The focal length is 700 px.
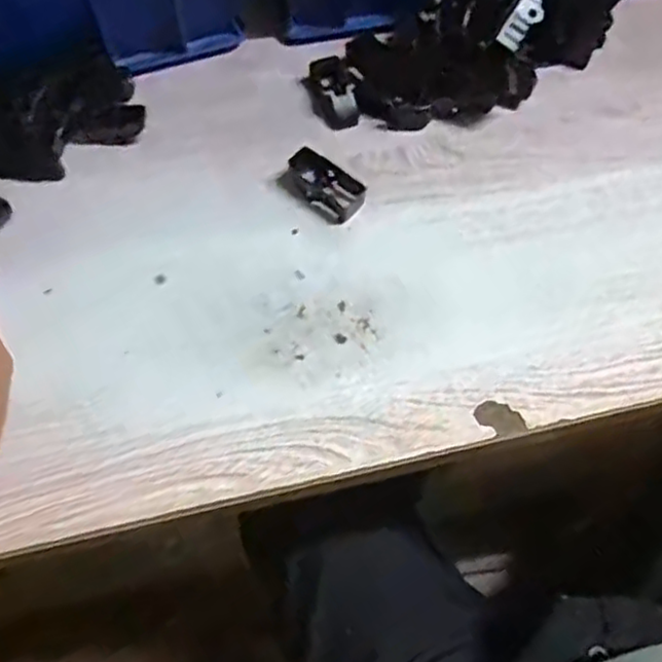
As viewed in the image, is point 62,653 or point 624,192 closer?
point 624,192

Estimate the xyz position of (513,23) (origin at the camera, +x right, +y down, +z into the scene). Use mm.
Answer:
(115, -194, 439)

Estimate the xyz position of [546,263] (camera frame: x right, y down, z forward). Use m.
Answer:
(0.129, -0.040, 0.419)

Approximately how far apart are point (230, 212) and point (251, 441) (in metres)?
0.15

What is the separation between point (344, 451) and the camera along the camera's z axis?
14.54 inches

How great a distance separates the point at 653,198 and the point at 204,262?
280 millimetres

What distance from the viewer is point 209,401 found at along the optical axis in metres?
0.38

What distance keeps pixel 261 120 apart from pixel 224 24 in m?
0.08

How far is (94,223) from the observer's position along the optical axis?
42.9cm

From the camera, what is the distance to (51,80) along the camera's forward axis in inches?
17.86

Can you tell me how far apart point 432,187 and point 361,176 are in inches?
1.79

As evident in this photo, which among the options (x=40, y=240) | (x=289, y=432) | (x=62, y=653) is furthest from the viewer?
(x=62, y=653)

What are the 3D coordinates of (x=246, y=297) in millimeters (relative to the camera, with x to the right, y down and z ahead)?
(-50, -20, 411)

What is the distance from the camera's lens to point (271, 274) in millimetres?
418

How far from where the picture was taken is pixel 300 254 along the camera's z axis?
42.3 centimetres

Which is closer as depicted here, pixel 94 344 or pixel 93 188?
pixel 94 344

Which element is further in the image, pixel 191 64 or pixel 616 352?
pixel 191 64

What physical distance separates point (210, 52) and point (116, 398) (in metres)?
0.26

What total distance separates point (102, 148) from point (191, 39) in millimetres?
103

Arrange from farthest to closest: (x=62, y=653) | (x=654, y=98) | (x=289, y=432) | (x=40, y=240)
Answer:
1. (x=62, y=653)
2. (x=654, y=98)
3. (x=40, y=240)
4. (x=289, y=432)

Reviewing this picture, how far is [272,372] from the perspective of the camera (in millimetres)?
390

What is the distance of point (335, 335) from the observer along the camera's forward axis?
400 mm

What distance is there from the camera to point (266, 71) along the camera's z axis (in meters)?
0.48
